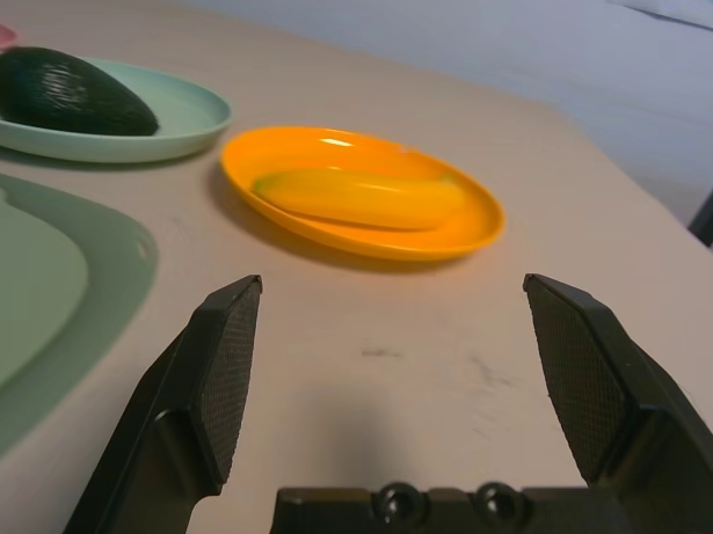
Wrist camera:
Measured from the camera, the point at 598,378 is 89 mm away.
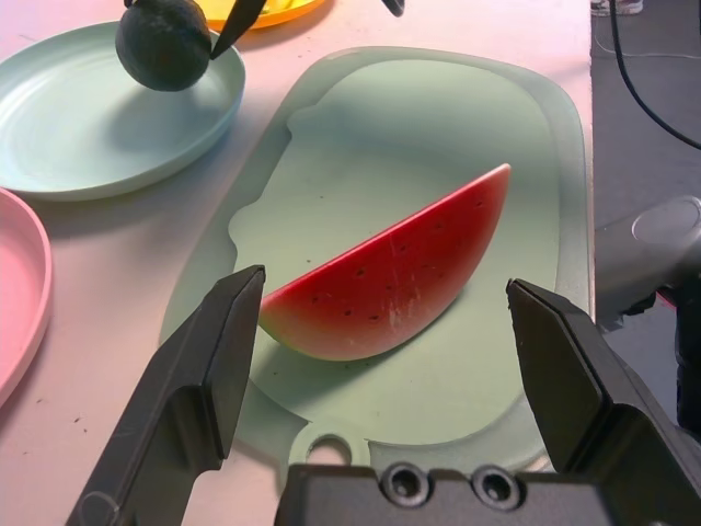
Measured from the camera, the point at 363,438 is 179 mm away.
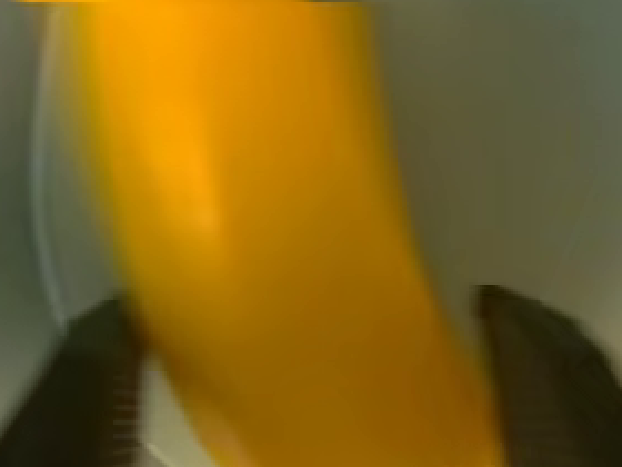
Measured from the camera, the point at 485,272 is 152 mm away.
